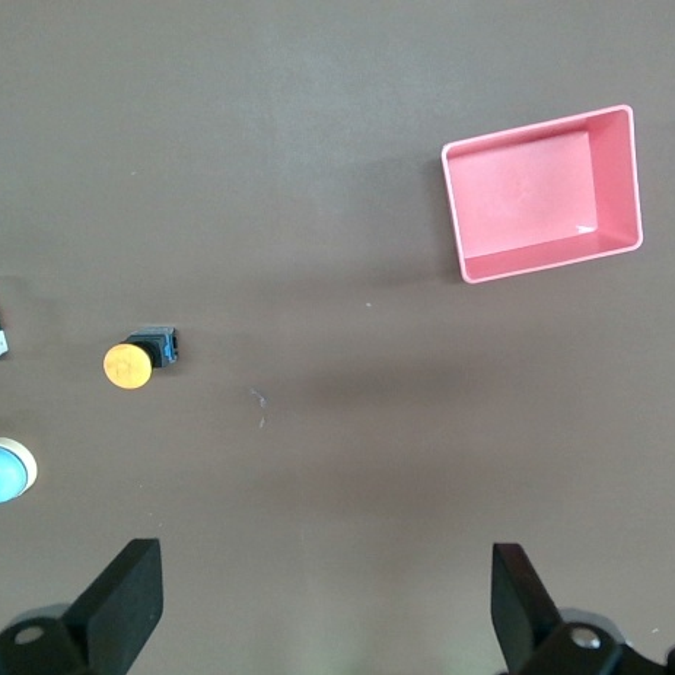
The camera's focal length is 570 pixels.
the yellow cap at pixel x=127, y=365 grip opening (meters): 0.039
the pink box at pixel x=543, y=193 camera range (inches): 19.7
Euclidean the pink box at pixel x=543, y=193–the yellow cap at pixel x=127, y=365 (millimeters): 388
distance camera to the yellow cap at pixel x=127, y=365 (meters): 0.468
